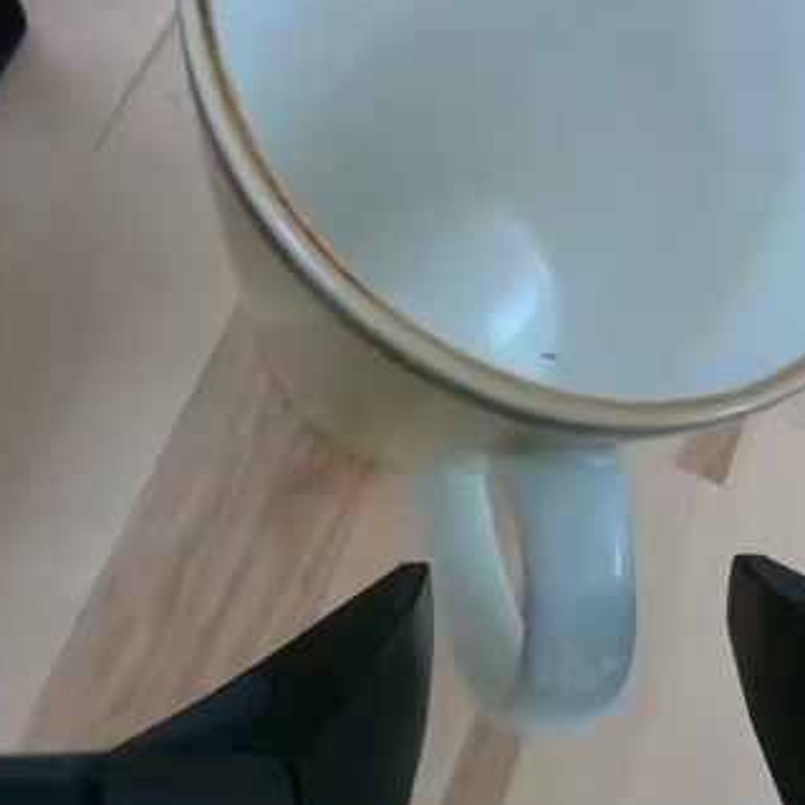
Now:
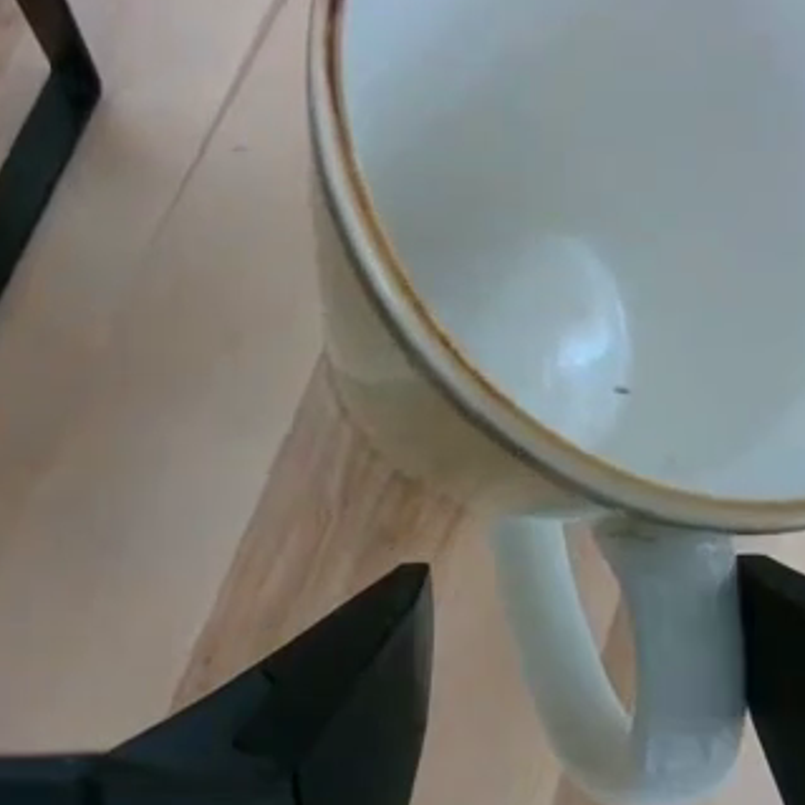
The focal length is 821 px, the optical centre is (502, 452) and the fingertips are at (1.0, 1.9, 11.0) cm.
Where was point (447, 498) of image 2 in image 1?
[357, 454]
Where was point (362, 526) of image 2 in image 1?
[271, 473]
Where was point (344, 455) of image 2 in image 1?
[257, 402]
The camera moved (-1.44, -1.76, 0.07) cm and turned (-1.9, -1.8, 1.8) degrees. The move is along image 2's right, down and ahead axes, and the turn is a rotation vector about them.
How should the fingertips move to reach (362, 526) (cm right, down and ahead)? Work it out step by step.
Match in image 1: (271, 473)
Lens distortion: small
Corrected for the turn = (271, 473) rotated by (1.9, 1.8, -1.8) degrees = (299, 452)
Disparity in y = 452 − 526 = -74 px
Pixels from centre = 452 − 452 = 0 px
Depth = (focal length × move down − pixels from centre × move ahead) / disparity = (821 × (-1.76) − 0 × 0.07) / (-74) = (-1444.96 − 0) / (-74) = -1444.96 / (-74) = 19.5 cm
Right of the camera = (x − centre x) × depth / focal length = (362 − 502) × 19.5 / 821 = -3.3 cm
Down from the camera = (y − centre y) × depth / focal length = (526 − 452) × 19.5 / 821 = 1.8 cm
Offset = (right, down, depth) − fingertips = (-3.3, 1.8, 19.5) − (1.0, 1.9, 11.0) = (-4.3, -0.1, 8.5) cm
Between the fingers? no
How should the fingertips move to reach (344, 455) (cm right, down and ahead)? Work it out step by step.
Match in image 1: (257, 402)
Lens distortion: small
Corrected for the turn = (257, 402) rotated by (1.9, 1.8, -1.8) degrees = (282, 382)
Disparity in y = 382 − 455 = -73 px
Pixels from centre = 382 − 452 = -70 px
Depth = (focal length × move down − pixels from centre × move ahead) / disparity = (821 × (-1.76) − (-70) × 0.07) / (-73) = (-1444.96 − (-4.9)) / (-73) = -1440.06 / (-73) = 19.7 cm
Right of the camera = (x − centre x) × depth / focal length = (344 − 502) × 19.7 / 821 = -3.8 cm
Down from the camera = (y − centre y) × depth / focal length = (455 − 452) × 19.7 / 821 = 0.1 cm
Offset = (right, down, depth) − fingertips = (-3.8, 0.1, 19.7) − (1.0, 1.9, 11.0) = (-4.8, -1.8, 8.7) cm
Between the fingers? no
